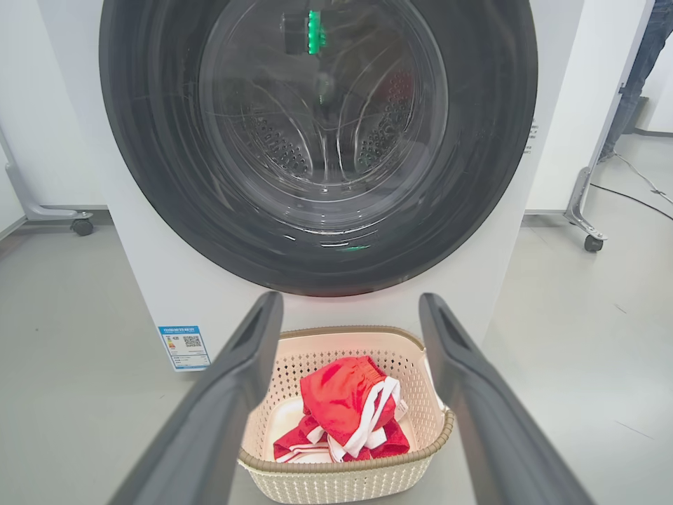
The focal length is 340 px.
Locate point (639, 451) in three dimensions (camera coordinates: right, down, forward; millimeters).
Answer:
(501, 328, 499)

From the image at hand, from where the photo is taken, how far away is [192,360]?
2.004 ft

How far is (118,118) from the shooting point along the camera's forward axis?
38.1 centimetres

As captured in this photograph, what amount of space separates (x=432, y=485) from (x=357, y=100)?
54.6 centimetres

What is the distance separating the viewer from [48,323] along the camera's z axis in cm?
78.8

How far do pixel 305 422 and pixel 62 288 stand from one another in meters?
0.802

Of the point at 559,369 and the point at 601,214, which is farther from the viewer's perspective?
the point at 601,214

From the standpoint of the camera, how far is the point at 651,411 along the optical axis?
0.561 metres

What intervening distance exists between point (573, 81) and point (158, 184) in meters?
1.106

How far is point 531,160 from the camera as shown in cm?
45.1

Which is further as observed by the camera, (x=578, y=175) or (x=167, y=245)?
(x=578, y=175)

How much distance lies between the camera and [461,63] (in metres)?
0.369

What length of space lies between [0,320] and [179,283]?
62.2cm

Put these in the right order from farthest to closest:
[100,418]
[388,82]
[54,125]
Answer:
[54,125], [100,418], [388,82]

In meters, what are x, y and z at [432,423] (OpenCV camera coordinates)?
(0.131, 0.235, 0.446)

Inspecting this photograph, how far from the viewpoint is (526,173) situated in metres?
0.460

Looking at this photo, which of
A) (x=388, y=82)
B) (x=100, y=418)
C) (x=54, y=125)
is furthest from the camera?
(x=54, y=125)

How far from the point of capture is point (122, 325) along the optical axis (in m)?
0.782

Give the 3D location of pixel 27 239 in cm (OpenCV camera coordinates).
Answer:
(-101.4, -4.2, 115.1)

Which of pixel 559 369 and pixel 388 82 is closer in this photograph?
pixel 388 82

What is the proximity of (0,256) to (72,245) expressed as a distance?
0.204 meters

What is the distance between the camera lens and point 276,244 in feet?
1.534

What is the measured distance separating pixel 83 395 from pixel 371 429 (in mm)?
534
